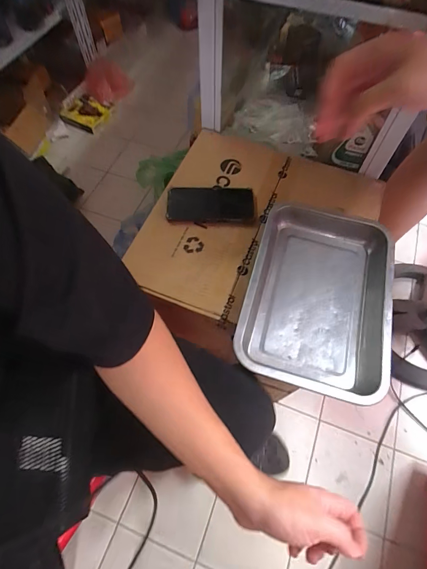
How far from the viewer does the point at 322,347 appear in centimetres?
48.5

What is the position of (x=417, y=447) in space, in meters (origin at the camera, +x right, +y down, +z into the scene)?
(0.542, 0.434, 0.842)

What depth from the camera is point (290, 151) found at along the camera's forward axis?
27.81 inches

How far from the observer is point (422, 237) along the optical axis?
1.188 m

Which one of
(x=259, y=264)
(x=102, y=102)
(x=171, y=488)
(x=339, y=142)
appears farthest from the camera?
(x=102, y=102)

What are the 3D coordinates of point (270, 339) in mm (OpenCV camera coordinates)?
(85, 83, 476)

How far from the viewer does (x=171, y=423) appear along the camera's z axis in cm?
30.3

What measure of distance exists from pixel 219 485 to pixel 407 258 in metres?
1.127

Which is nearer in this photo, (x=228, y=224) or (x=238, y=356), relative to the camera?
(x=238, y=356)

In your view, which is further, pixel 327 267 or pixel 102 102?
pixel 102 102

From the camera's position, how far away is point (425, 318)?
942 millimetres

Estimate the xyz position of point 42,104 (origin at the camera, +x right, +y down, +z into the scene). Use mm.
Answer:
(-756, -796, 1400)

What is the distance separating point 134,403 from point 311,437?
0.710 meters

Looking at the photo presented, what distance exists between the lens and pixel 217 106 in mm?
839

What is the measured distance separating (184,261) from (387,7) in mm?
455

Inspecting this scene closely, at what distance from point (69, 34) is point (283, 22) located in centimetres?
119.2

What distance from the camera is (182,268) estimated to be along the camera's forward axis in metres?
0.542

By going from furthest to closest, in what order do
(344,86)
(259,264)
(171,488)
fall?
(171,488)
(259,264)
(344,86)

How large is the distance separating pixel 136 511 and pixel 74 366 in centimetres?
67.7

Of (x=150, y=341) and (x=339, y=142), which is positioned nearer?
(x=150, y=341)

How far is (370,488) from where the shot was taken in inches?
31.68

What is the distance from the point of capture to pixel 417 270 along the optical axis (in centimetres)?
106.1

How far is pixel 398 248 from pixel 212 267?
848mm
